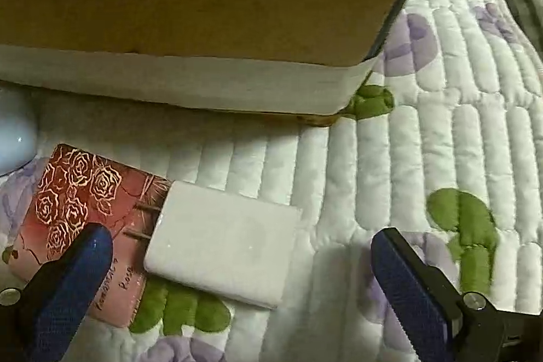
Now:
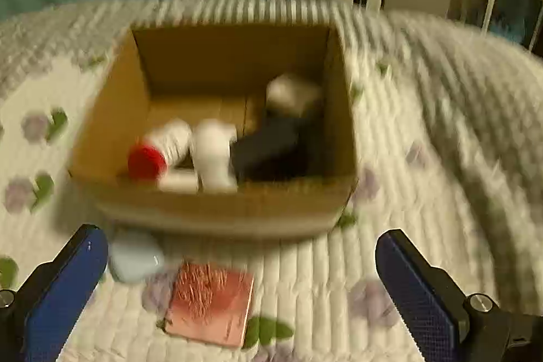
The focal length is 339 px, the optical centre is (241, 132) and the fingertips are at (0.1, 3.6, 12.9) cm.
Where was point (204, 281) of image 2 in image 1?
[80, 184]
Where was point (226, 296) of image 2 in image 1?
[112, 217]
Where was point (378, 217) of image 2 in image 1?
[432, 105]
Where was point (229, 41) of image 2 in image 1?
out of view
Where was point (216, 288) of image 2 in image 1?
[97, 199]
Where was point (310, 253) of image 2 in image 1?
[292, 158]
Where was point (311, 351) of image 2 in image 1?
out of view
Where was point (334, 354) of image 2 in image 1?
out of view
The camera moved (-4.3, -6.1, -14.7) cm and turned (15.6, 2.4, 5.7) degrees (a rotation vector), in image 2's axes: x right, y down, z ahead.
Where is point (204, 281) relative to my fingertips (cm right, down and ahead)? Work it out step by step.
Same point in image 1: (80, 184)
Lens distortion: large, but it mostly cancels out here
With the camera's turn undone = (80, 184) rotated by (-15.6, -2.4, -5.7) degrees = (58, 307)
Parallax in x = 58 - 204 = -146 px
Pixels from centre = 58 - 241 = -183 px
Depth = (focal length * move right - pixels from centre * move ahead) / parallax = (339 * (-4.3) - (-183) * (-14.7)) / (-146) = (-1457.7 - 2690.1) / (-146) = -4147.8 / (-146) = 28.4 cm
Right of the camera: about -3.4 cm
Down from the camera: about 13.4 cm
Offset = (right, down, depth) - fingertips = (-3.4, 13.4, 28.4) - (0.1, 3.6, 12.9) = (-3.5, 9.8, 15.5) cm
If I closed now, would that point be between the fingertips? no
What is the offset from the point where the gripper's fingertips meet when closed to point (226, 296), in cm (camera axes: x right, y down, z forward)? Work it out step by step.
Same point in image 1: (112, 217)
Lens distortion: large, but it mostly cancels out here
With the camera's turn undone = (112, 217) rotated by (-15.6, -2.4, -5.7) degrees = (94, 344)
Parallax in x = 94 - 226 = -132 px
Pixels from centre = 94 - 241 = -147 px
Depth = (focal length * move right - pixels from centre * move ahead) / parallax = (339 * (-4.3) - (-147) * (-14.7)) / (-132) = (-1457.7 - 2160.9) / (-132) = -3618.6 / (-132) = 27.4 cm
Right of the camera: about -1.3 cm
Down from the camera: about 14.4 cm
Offset = (right, down, depth) - fingertips = (-1.3, 14.4, 27.4) - (0.1, 3.6, 12.9) = (-1.4, 10.8, 14.5) cm
If I closed now, would that point be between the fingertips? no
